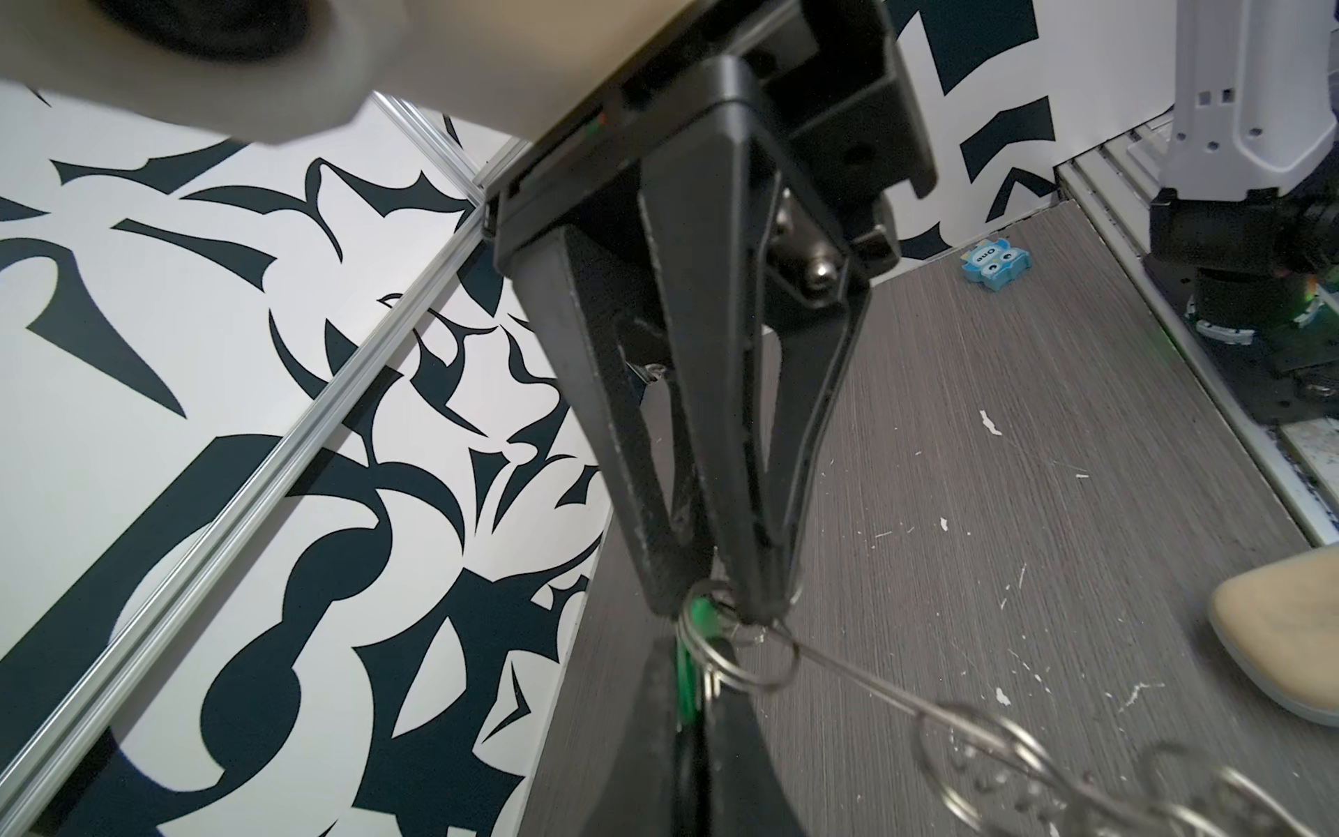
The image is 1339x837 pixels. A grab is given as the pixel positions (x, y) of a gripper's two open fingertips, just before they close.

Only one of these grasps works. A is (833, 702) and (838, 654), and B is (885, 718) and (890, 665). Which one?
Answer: B

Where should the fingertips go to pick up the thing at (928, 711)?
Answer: [[886, 717], [898, 672]]

